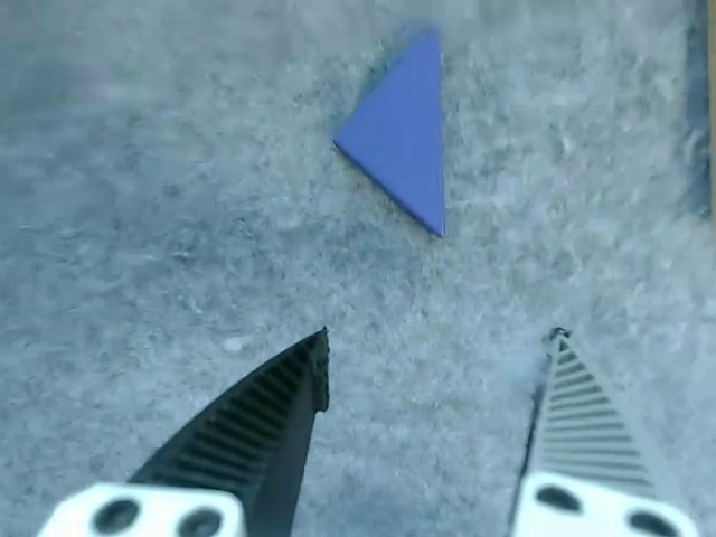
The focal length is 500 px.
Judging by depth only, is pixel (387, 200) nearer to the viewer than pixel (43, 482)? Reply YES or NO.
=> YES
Tell me the distance from the camera to pixel (707, 355). No need to be exact.
=> 163 mm
In this picture, how far from the camera is the dark blue triangle seen at (402, 134)? No need to be exact.
=> 159 mm
